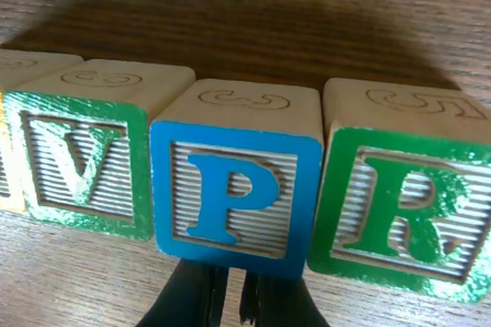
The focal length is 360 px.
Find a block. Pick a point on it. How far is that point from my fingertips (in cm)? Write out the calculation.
Where the fingertips would meet: at (212, 260), depth ≈ 9.5 cm
Block: at (433, 173), depth ≈ 5.6 cm
Forward = object depth − fingertip depth = 5.6 − 9.5 = -3.9 cm
Right of the fingertips ≈ 3.5 cm
Down from the fingertips ≈ -2.8 cm
Total distance = √(forward² + right² + down²) = √((-3.9)² + 3.5² + (-2.8)²) = 5.9 cm
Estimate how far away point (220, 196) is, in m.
0.064
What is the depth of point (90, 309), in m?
0.135
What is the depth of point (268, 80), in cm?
8.7
